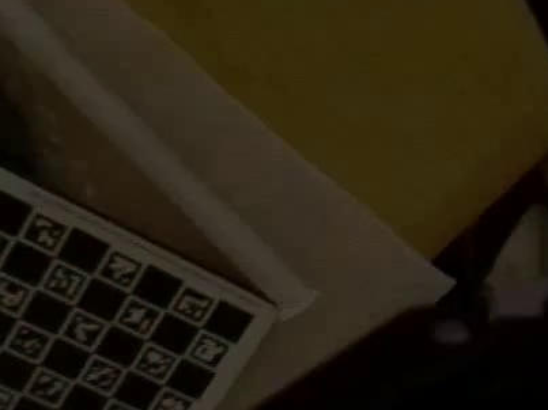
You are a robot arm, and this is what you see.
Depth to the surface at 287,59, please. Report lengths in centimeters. Roughly 50.1 centimeters from the viewpoint.
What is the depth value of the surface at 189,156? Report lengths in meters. Estimated at 0.522 meters.
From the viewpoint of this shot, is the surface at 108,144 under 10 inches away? no
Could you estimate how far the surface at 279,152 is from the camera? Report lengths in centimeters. 51.5 centimeters from the camera.
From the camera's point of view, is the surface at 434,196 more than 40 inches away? no
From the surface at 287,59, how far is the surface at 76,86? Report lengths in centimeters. Looks like 10.3 centimeters.
